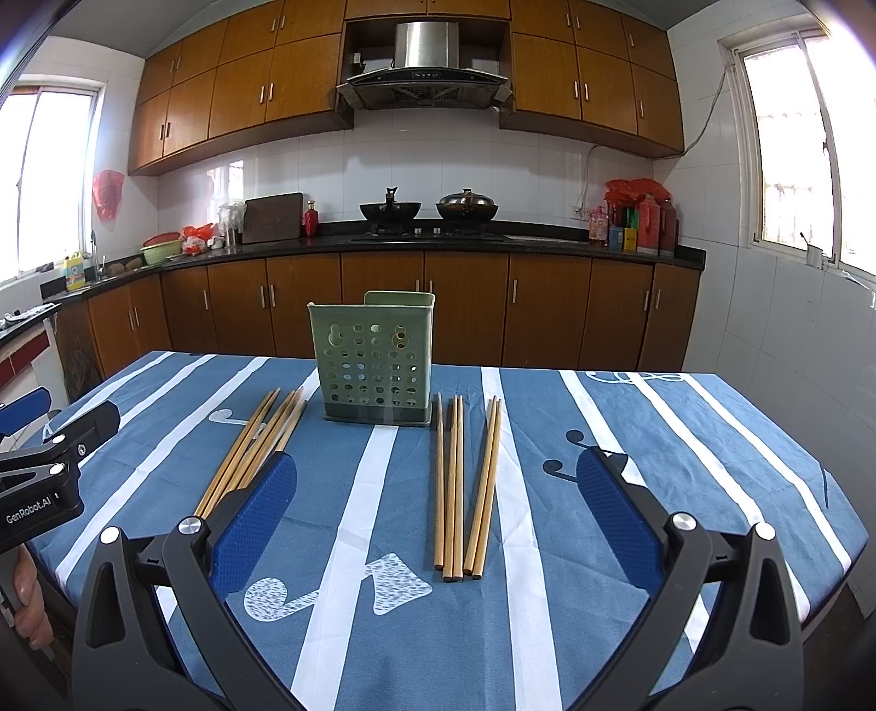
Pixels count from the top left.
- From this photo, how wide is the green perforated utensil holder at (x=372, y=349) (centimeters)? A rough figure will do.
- 13 cm
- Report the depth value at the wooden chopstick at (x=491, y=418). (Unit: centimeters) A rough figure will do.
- 39 cm
